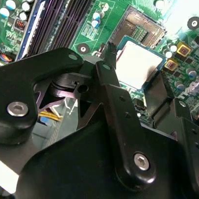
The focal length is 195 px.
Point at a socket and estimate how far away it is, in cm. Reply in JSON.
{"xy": [143, 25], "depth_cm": 17.5}
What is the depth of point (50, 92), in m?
0.102
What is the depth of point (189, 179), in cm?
6.9
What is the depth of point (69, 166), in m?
0.058
